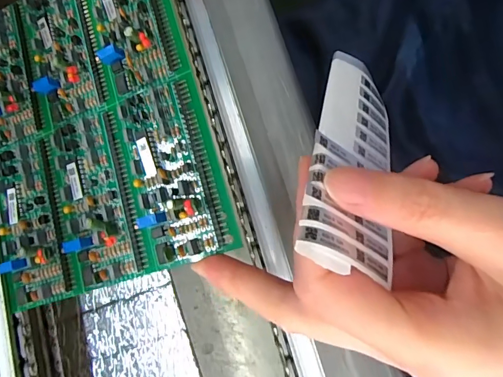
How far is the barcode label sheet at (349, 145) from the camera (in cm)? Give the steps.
Endpoints: (363, 62), (327, 270)
True size ≈ 7.6 cm
Size in pixels = √((363 - 327)² + (270 - 62)²) = 211 px
Focal length ≈ 410 px
Depth = focal length · true size / size in pixels = 410 · 7.6 / 211 = 14.8 cm
